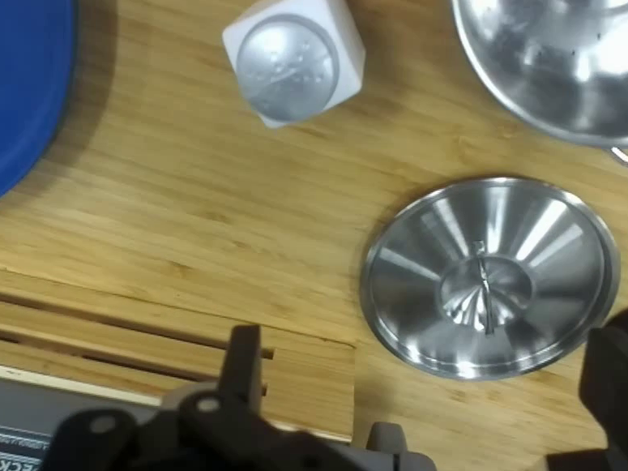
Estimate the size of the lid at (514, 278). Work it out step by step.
Actual size: about 12.1 cm
Edges: (361, 278), (618, 278)
Apparent size = 618 - 361 = 257 px
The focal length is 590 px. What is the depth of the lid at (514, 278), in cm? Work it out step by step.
Depth = focal length * actual size / apparent size = 590 * 12.1 / 257 = 27.8 cm
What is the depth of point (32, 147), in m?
0.263
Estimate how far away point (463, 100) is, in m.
0.245
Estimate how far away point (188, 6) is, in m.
0.236
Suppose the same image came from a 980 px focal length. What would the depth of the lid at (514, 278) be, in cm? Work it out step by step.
Depth = focal length * actual size / apparent size = 980 * 12.1 / 257 = 46.1 cm
